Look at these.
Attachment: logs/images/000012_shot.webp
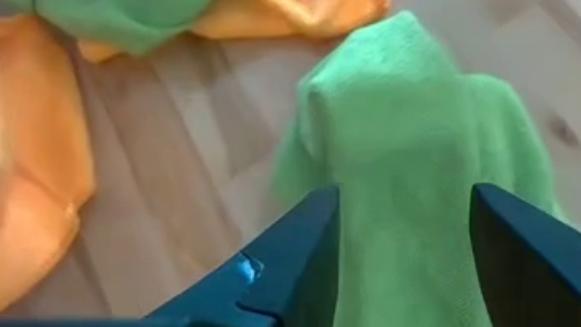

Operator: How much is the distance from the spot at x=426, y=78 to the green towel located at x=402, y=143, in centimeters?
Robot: 3.1 cm
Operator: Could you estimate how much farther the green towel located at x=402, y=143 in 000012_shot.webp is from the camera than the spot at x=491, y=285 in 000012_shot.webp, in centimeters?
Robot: 13.5 cm
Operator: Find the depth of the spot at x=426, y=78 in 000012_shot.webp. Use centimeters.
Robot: 22.7 cm
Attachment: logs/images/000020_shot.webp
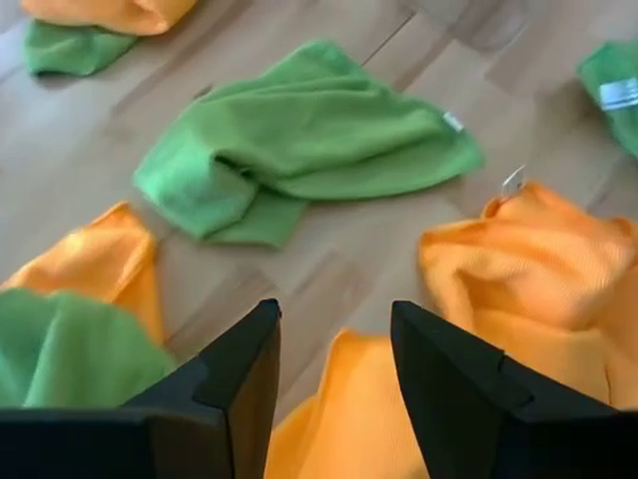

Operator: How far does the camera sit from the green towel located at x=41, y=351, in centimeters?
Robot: 23.3 cm
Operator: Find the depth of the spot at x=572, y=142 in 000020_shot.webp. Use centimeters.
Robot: 38.3 cm
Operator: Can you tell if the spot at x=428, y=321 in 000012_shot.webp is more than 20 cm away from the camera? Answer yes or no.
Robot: Yes
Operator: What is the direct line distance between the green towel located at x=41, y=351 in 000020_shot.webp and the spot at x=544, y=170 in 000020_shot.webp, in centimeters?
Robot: 39.1 cm
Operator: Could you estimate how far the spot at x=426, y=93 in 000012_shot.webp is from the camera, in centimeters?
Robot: 22.6 cm
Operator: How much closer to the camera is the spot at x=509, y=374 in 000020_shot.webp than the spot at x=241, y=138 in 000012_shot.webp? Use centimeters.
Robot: 24.9 cm
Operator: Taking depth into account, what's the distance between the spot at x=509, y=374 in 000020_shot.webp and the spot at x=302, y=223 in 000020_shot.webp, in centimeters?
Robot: 27.6 cm
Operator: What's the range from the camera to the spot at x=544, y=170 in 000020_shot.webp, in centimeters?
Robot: 37.2 cm
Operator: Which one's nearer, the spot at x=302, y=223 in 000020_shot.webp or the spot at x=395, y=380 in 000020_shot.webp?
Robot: The spot at x=395, y=380 in 000020_shot.webp
